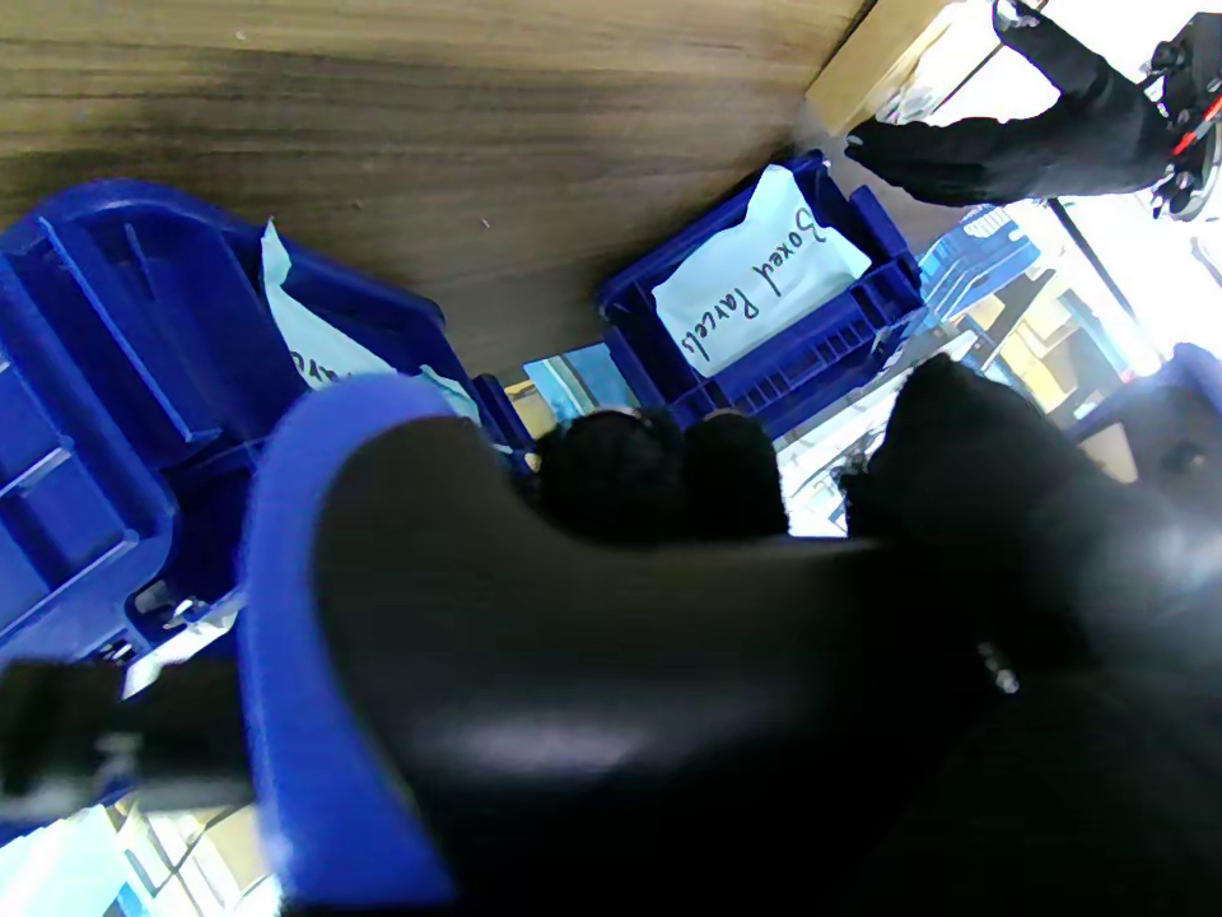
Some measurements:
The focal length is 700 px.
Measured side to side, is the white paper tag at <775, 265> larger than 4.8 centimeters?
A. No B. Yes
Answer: B. Yes
